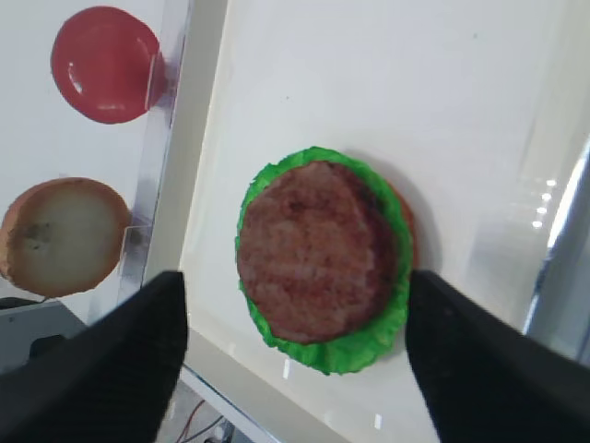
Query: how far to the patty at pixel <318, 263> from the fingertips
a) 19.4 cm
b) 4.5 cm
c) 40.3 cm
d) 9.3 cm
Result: d
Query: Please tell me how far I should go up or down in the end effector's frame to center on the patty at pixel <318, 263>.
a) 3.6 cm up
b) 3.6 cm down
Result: b
